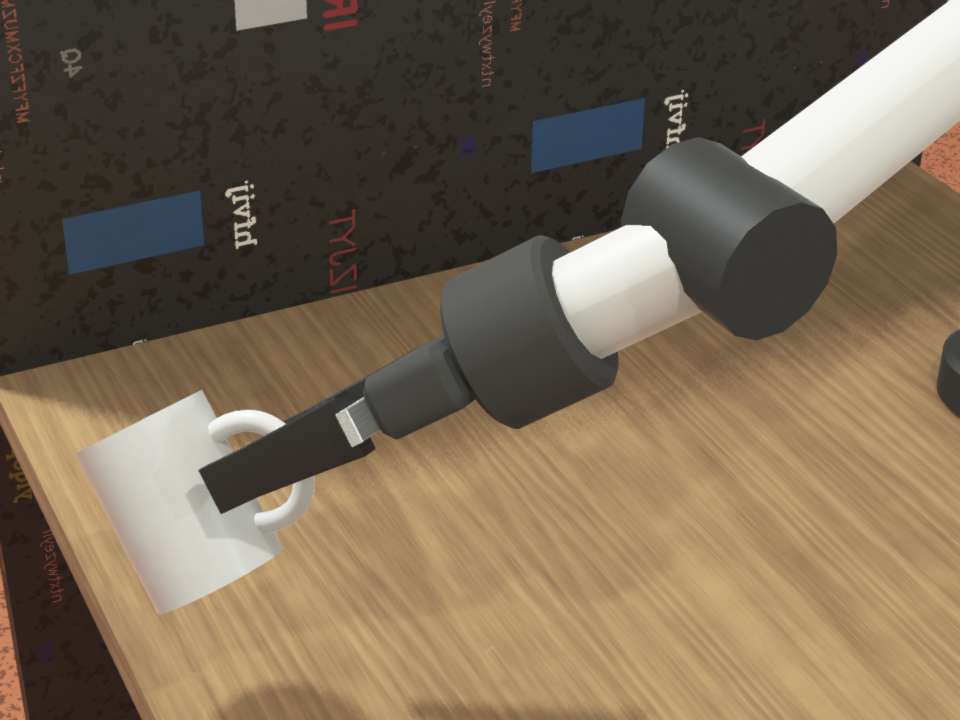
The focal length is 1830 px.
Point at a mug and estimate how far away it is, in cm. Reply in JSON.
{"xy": [180, 504], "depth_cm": 81.8}
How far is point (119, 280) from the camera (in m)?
1.15
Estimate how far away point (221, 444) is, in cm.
83.9
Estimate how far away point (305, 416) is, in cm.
76.5
